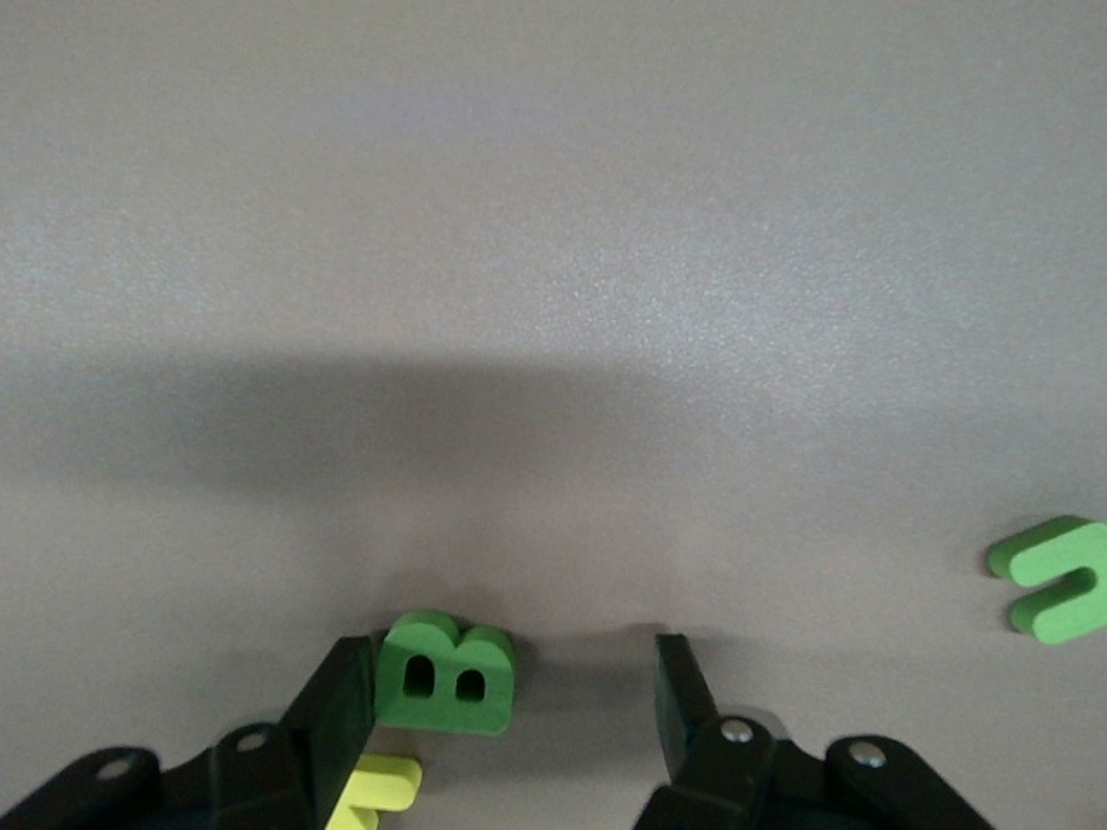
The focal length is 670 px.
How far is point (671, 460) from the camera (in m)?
0.15
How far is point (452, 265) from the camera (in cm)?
14.9
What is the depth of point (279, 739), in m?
0.11
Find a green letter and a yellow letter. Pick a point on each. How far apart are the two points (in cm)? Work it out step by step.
Green letter: pixel (447, 671), depth ≈ 15.0 cm
Yellow letter: pixel (376, 794), depth ≈ 15.2 cm
Difference across the image ≈ 3.4 cm
Depth difference = 15.2 − 15.0 = 0.2 cm
Distance = √(difference across the image² + depth difference²) = √(3.4² + 0.2²) = 3.4 cm
